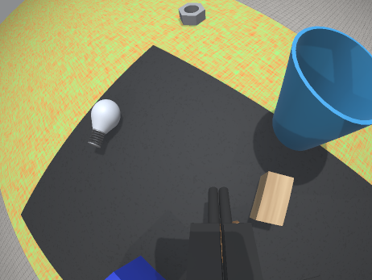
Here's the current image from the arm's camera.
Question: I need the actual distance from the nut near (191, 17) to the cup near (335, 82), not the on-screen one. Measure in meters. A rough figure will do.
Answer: 0.22 meters

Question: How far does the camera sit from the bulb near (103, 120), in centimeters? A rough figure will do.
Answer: I'd say 20 centimeters.

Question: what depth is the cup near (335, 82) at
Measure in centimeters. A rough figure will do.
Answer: Maybe 15 centimeters.

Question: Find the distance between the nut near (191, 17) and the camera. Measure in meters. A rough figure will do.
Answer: About 0.26 meters from the camera.

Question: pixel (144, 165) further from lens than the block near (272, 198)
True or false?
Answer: True.

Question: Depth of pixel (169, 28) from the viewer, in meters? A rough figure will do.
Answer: It's 0.28 meters away.

